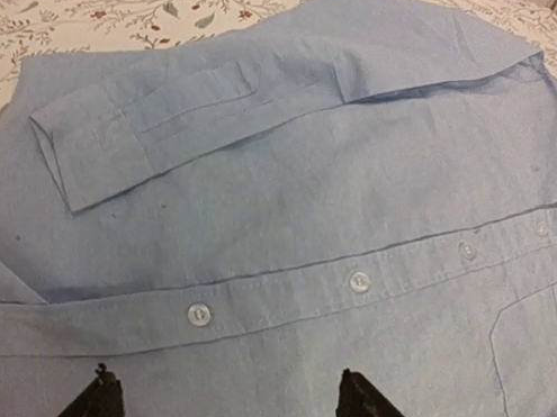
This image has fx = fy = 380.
| left or right from the gripper to the pocket located at 541,335 | right |
| the white button located at 199,313 left-right relation to gripper | left |
| the shirt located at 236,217 horizontal offset from tool tip | right: 0.3 cm |
| the white button located at 199,313 distance along gripper axis | 8.4 cm |
